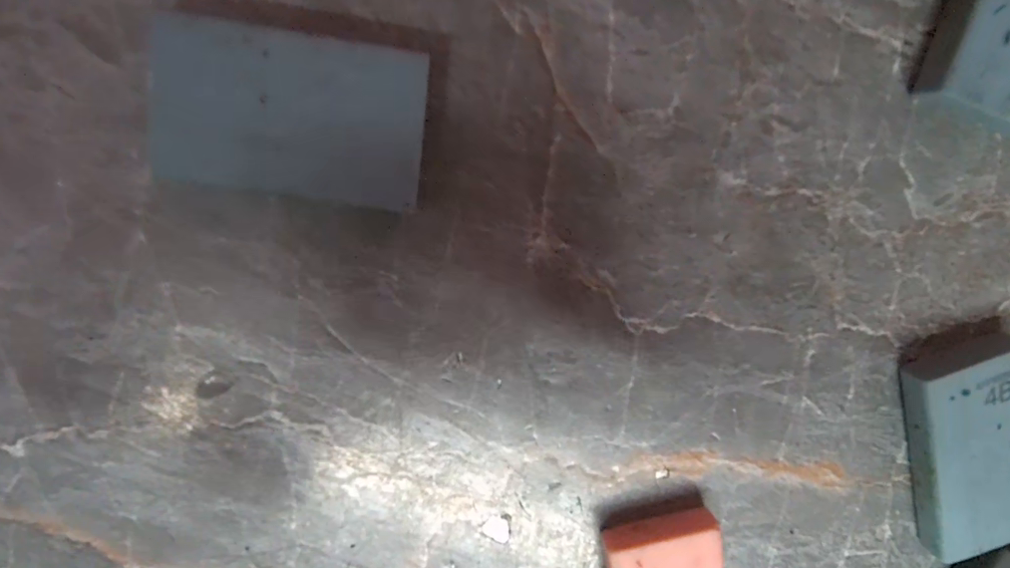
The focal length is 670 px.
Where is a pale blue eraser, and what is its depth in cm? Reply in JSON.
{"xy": [970, 402], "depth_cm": 14.3}
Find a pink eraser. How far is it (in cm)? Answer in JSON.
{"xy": [664, 555], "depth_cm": 14.5}
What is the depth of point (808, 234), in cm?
13.8
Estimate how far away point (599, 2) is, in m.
0.120
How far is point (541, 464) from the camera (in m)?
0.146
